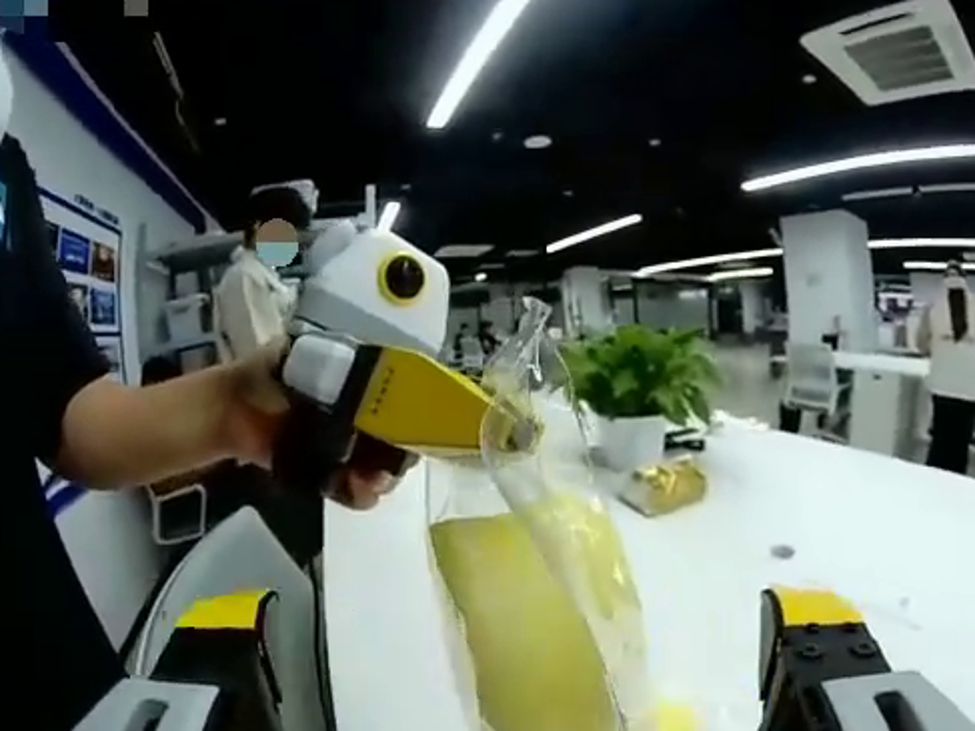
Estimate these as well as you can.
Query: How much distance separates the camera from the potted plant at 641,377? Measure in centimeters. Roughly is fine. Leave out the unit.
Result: 81
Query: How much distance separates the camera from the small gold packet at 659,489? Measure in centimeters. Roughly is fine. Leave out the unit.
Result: 68
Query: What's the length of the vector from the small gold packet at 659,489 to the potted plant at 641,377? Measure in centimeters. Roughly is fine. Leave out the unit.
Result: 24
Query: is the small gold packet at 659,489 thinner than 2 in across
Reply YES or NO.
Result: NO
